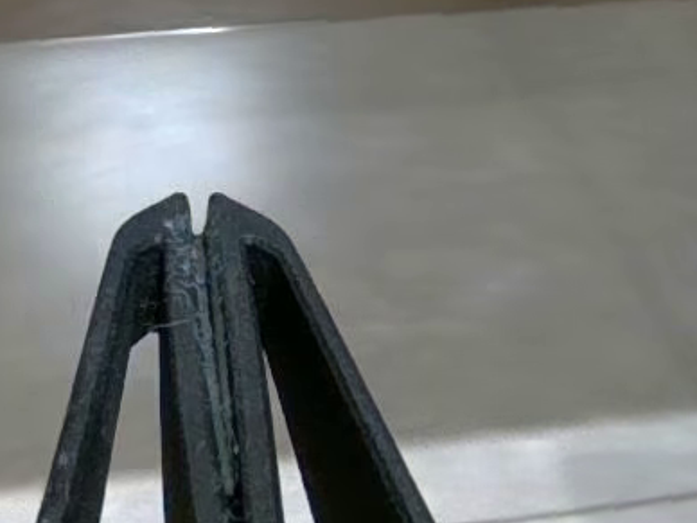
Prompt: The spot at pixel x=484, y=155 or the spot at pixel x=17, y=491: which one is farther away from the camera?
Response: the spot at pixel x=484, y=155

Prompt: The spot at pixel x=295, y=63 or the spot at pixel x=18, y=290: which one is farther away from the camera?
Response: the spot at pixel x=295, y=63

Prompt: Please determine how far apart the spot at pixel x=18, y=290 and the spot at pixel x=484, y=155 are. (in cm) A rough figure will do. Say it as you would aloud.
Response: forty-nine centimetres

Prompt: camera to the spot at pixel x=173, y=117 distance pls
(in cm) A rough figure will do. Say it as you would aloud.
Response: one hundred sixteen centimetres

